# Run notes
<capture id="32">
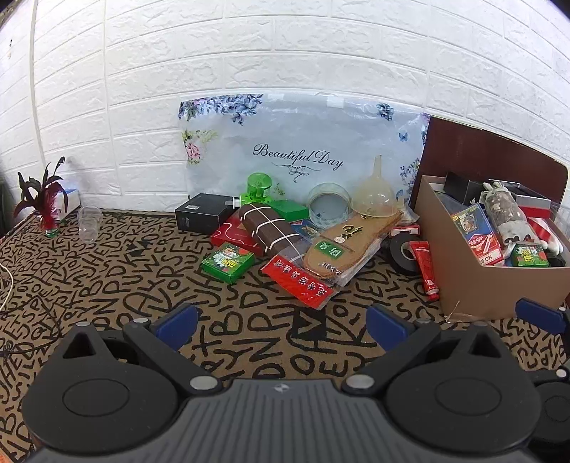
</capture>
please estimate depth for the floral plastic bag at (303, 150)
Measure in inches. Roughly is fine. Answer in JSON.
{"value_in": 19}
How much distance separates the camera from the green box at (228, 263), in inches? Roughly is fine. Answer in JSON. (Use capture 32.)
{"value_in": 16}
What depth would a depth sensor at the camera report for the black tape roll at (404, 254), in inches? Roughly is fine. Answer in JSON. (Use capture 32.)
{"value_in": 17}
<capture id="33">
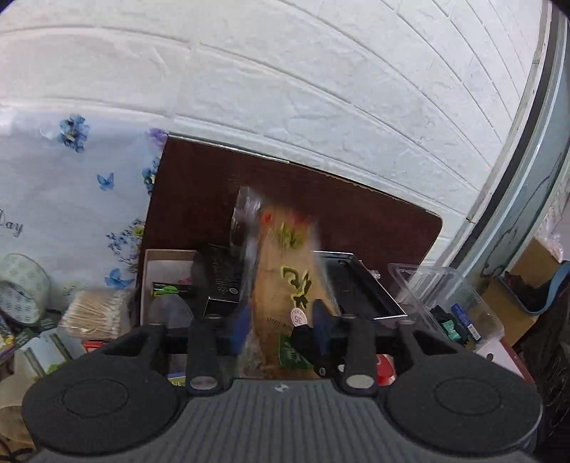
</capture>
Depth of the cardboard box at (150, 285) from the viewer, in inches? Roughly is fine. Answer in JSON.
{"value_in": 9}
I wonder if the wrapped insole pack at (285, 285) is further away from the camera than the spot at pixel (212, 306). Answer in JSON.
{"value": false}
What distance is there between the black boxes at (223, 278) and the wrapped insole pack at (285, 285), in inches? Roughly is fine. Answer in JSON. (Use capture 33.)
{"value_in": 3}
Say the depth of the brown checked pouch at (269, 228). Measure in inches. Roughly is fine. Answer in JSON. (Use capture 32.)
{"value_in": 16}
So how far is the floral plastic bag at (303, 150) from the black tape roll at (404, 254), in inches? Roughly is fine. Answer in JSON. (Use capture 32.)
{"value_in": 10}
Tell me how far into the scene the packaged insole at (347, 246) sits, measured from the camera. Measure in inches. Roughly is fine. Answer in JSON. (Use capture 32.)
{"value_in": 15}
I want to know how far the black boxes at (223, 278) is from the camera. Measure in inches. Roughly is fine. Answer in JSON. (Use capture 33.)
{"value_in": 9}
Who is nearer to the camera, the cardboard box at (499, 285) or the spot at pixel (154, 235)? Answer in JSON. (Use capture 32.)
{"value": "cardboard box at (499, 285)"}
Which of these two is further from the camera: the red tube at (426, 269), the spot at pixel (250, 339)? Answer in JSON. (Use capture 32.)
{"value": "red tube at (426, 269)"}
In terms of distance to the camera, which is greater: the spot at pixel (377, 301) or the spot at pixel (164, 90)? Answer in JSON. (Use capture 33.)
{"value": "spot at pixel (377, 301)"}
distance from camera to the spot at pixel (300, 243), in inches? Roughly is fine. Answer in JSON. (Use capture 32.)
{"value_in": 16}
